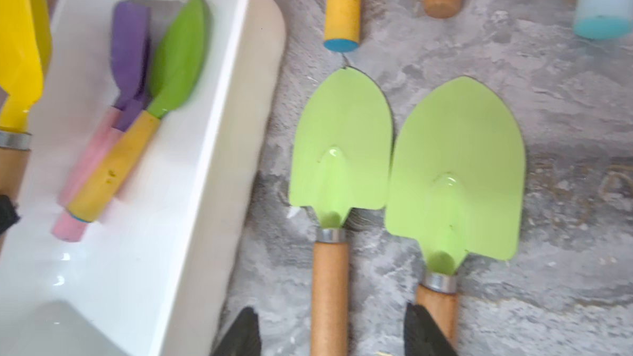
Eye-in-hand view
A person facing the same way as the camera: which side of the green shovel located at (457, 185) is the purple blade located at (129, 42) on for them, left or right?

left

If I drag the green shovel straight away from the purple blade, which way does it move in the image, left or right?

right

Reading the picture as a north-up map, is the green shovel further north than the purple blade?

no

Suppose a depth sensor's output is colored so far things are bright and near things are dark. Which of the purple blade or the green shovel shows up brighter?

the purple blade

